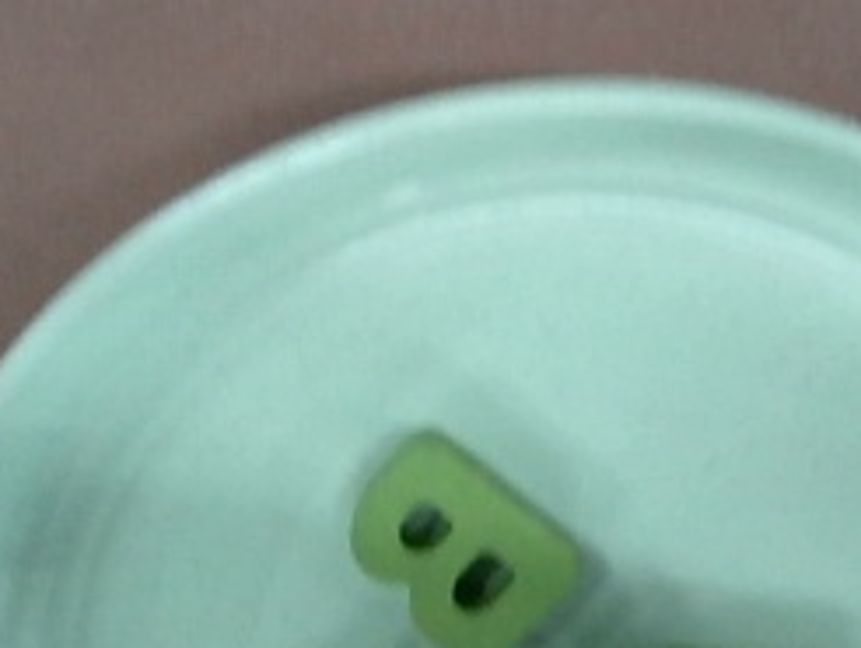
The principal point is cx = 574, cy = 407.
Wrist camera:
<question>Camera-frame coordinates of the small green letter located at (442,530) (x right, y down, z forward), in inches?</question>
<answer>[-0.8, 0.7, 7.7]</answer>
